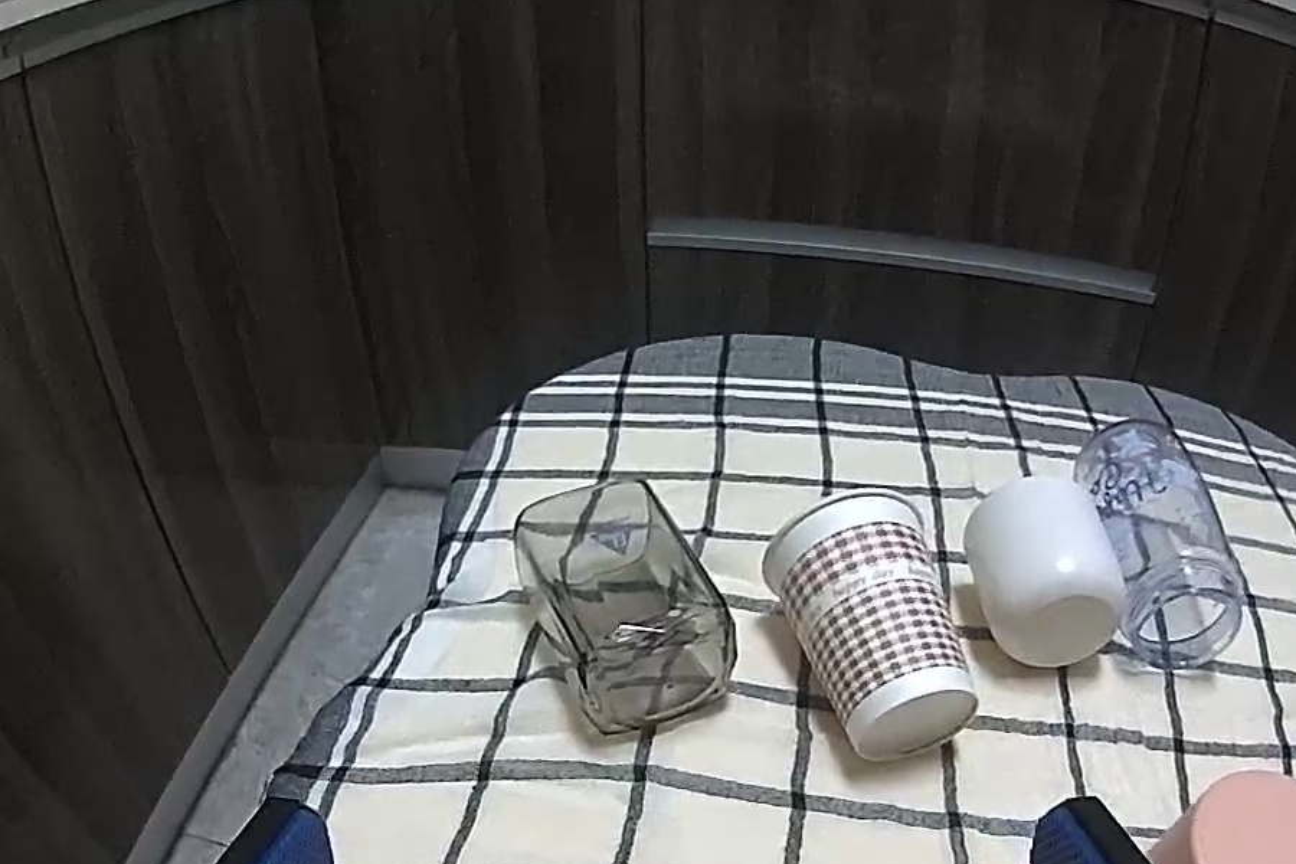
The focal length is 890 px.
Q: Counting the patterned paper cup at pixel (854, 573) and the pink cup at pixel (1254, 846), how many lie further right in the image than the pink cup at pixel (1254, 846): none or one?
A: none
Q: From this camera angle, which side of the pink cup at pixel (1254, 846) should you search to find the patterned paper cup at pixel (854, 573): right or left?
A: left
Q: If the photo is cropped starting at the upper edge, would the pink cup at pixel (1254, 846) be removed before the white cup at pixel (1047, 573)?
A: no
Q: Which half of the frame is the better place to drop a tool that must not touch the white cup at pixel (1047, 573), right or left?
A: left
